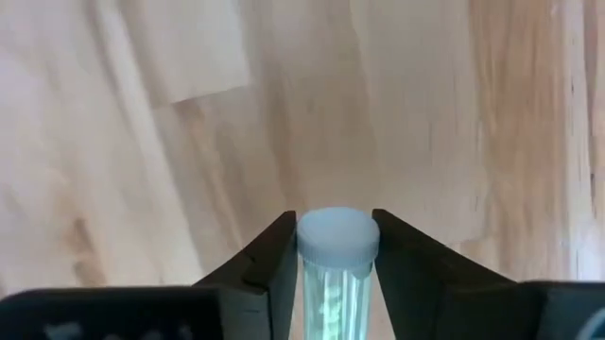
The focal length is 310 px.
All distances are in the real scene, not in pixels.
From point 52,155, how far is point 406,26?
0.502 feet

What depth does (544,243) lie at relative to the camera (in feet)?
0.451

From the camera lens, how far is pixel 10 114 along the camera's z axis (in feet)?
0.400

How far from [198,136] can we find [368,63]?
0.075 metres

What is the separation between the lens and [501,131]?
0.417 feet

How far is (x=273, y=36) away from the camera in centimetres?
11.8

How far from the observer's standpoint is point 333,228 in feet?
0.306

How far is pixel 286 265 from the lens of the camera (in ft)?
0.255

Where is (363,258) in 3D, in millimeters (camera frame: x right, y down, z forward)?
(16, 25, 87)

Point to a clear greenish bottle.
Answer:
[337,269]

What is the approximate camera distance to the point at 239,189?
0.426ft

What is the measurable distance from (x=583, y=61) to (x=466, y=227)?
0.266 feet

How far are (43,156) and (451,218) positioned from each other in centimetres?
17.5

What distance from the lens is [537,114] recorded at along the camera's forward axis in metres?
0.126

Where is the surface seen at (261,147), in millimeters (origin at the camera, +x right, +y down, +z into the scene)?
(-19, -9, 127)
